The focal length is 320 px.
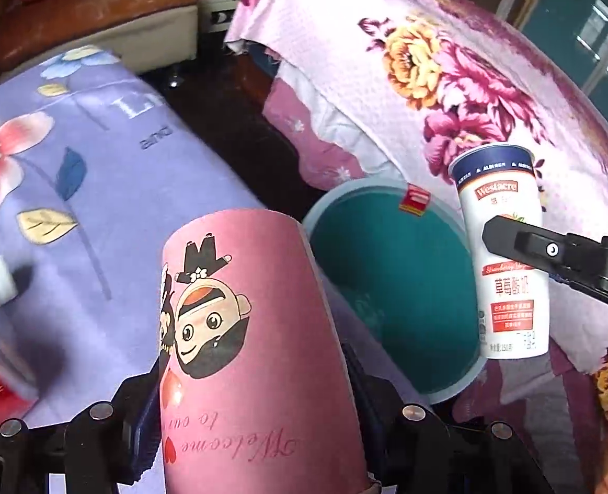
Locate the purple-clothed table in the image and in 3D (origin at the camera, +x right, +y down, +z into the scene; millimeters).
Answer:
[118, 192], at (-131, -42, 201)

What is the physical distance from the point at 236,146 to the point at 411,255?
72.6cm

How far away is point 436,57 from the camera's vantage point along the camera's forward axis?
36.1 cm

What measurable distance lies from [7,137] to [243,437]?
0.341 m

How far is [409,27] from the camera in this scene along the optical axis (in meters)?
0.373

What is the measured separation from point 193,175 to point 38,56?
2.612 ft

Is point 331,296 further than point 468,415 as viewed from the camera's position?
No

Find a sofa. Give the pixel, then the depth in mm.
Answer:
(81, 19), 534 mm

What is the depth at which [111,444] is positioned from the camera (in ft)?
0.184

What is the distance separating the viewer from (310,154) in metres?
0.622

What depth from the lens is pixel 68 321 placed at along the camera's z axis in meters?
0.149

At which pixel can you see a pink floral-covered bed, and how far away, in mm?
(473,87), 345 mm

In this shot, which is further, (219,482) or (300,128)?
(300,128)

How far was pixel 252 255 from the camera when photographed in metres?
0.085

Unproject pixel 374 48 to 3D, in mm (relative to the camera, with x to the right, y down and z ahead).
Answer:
(116, -297, 410)

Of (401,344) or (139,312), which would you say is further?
(401,344)

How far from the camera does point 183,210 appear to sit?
0.677 feet

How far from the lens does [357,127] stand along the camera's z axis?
20.48 inches

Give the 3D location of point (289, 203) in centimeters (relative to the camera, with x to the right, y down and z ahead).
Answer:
(-4.0, -12.2, 90.2)

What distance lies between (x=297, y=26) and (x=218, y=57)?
90.0 centimetres

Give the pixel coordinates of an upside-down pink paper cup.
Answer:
(254,359)
